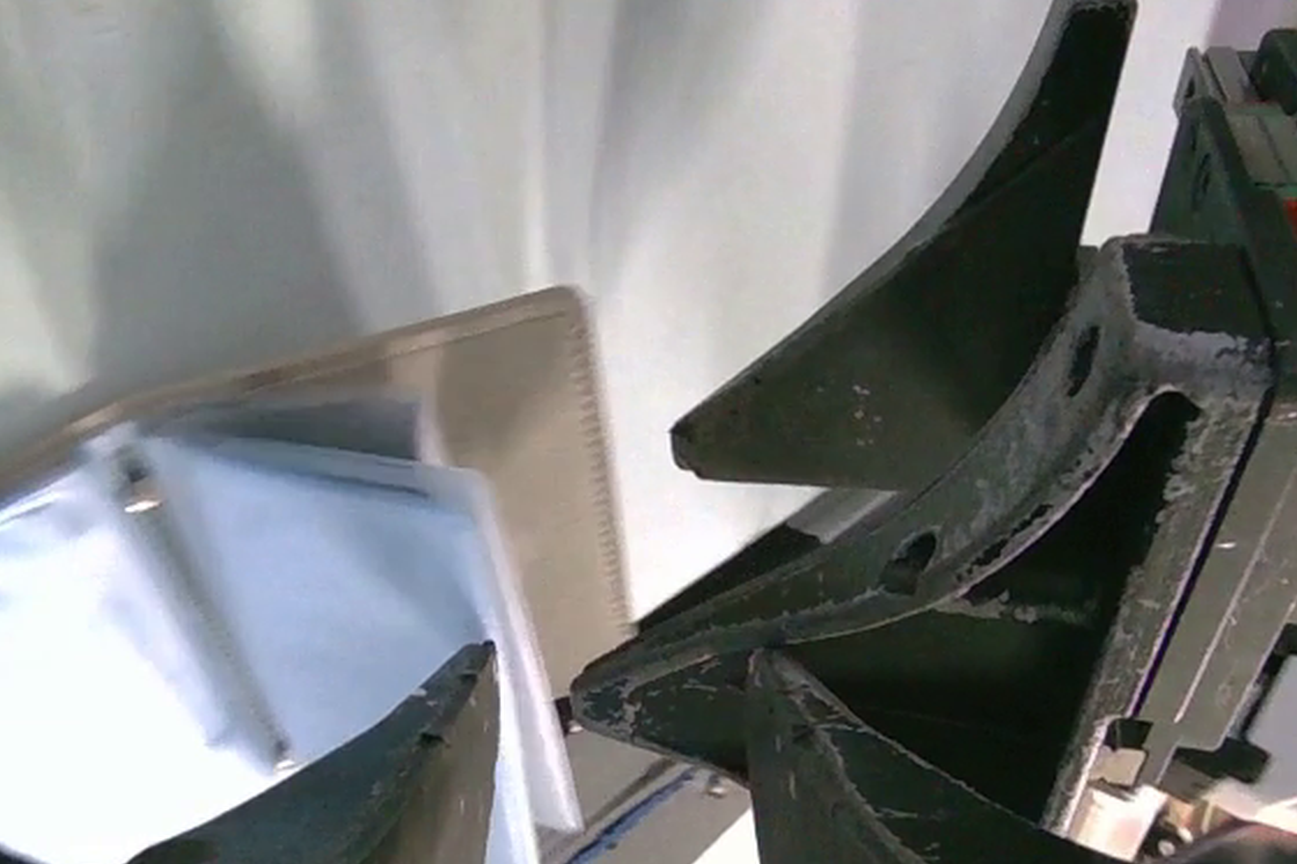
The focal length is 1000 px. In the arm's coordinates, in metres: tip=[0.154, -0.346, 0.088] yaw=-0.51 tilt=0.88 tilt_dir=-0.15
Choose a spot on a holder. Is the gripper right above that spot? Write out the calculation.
Holder: pixel (223, 610)
Spot straight below the gripper: (312, 486)
Offset right in the image ≈ -0.023 m
Offset up in the image ≈ -0.015 m
Image right, in the arm's axes = (cos(yaw), sin(yaw)) = (cos(-0.51), sin(-0.51)) = (0.873, -0.488)
Image up, in the arm's axes = (-sin(yaw), cos(yaw)) = (0.488, 0.873)
Move = offset right * image right + offset up * image up = -0.023 * (0.873, -0.488) + (-0.015) * (0.488, 0.873) = (-0.027, -0.002) m
New position = tip + move = (0.154, -0.346) + (-0.027, -0.002) = (0.127, -0.348) m
Distance to move = sqrt((-0.027)^2 + (-0.002)^2) = 0.027 m
Lined up (within 0.02 m)? 0.027 >= 0.02, so no
